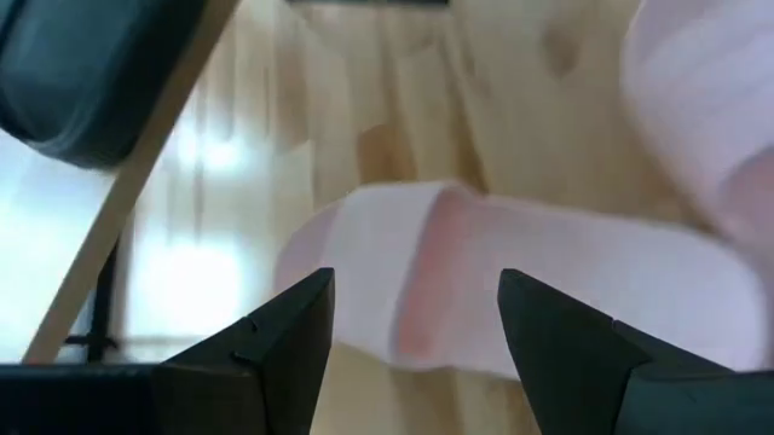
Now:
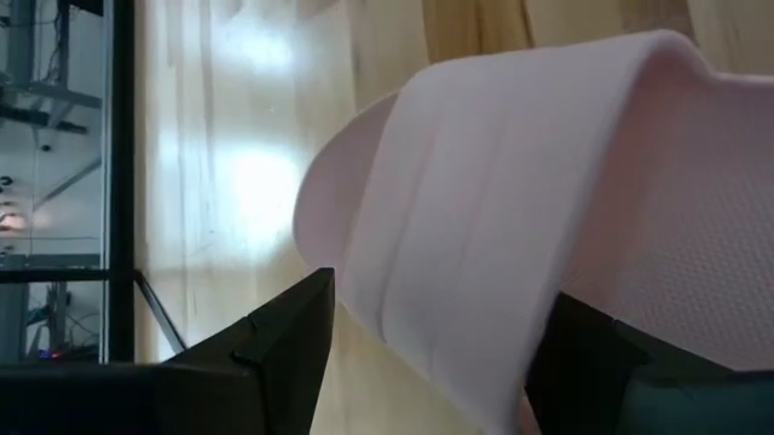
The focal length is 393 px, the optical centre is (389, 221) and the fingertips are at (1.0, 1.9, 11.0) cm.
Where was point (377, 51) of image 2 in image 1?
[329, 173]
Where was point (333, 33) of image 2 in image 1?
[299, 162]
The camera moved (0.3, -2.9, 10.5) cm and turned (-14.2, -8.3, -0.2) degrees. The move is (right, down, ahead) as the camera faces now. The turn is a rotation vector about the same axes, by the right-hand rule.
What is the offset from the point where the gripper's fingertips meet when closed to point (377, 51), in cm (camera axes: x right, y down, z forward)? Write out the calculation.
In image 1: (329, 173)
Lens distortion: small, but there's too little parallax to triangulate reliably
Depth ~ 19.9 cm
Right of the camera = (x - centre x) * depth / focal length = (377 - 389) * 19.9 / 393 = -0.6 cm
Down from the camera = (y - centre y) * depth / focal length = (51 - 221) * 19.9 / 393 = -8.6 cm
Offset = (right, down, depth) - fingertips = (-0.6, -8.6, 19.9) - (1.0, 1.9, 11.0) = (-1.6, -10.5, 8.9) cm
Between the fingers? no
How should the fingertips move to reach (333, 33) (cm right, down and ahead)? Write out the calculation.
In image 1: (299, 162)
Lens distortion: small, but there's too little parallax to triangulate reliably
Depth ~ 21.9 cm
Right of the camera = (x - centre x) * depth / focal length = (333 - 389) * 21.9 / 393 = -3.1 cm
Down from the camera = (y - centre y) * depth / focal length = (33 - 221) * 21.9 / 393 = -10.5 cm
Offset = (right, down, depth) - fingertips = (-3.1, -10.5, 21.9) - (1.0, 1.9, 11.0) = (-4.1, -12.4, 10.9) cm
Between the fingers? no
